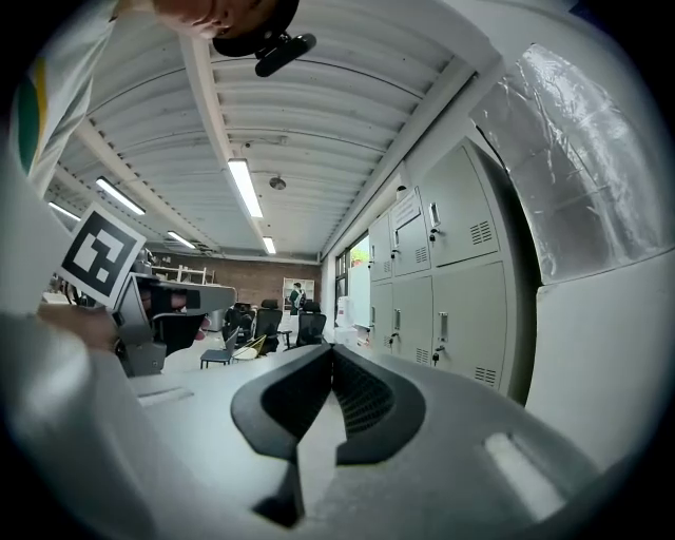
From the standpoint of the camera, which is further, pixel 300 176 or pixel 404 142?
pixel 300 176

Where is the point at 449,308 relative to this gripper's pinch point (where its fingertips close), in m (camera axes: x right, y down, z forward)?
(0.426, 0.100, 0.390)

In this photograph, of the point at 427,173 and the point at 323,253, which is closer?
the point at 427,173

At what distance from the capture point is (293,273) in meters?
4.83

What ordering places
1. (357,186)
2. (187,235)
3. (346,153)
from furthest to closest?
(187,235), (357,186), (346,153)

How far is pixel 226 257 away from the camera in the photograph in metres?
4.44

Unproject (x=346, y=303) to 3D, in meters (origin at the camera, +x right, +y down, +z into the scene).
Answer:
(0.166, 0.508, 2.161)

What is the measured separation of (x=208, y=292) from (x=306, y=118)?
1801 mm

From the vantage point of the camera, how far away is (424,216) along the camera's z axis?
655 mm

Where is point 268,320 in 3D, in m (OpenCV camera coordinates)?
(-1.122, 0.916, 2.530)

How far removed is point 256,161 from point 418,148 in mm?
1849

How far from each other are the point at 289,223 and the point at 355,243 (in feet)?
5.05

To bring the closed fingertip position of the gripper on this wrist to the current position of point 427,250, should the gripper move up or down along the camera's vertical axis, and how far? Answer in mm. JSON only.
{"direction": "up", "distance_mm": 122}

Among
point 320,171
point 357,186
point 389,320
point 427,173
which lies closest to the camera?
point 427,173

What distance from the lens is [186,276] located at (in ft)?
13.30

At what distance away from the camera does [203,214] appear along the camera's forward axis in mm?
2684

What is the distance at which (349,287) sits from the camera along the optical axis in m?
3.75

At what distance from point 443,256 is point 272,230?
12.387 feet

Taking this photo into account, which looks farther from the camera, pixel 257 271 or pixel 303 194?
pixel 257 271

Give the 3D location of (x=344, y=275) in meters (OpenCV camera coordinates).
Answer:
(0.256, 0.243, 4.088)

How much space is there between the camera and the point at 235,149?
1442mm

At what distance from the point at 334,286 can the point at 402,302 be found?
386.9cm

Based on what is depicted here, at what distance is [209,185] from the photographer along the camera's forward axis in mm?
1938

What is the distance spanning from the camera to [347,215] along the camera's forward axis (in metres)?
2.90

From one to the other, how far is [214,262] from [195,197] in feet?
9.26

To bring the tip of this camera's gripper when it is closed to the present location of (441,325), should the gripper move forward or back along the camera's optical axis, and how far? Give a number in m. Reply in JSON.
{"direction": "forward", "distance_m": 0.408}

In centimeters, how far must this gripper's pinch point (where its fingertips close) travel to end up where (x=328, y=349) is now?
1.0
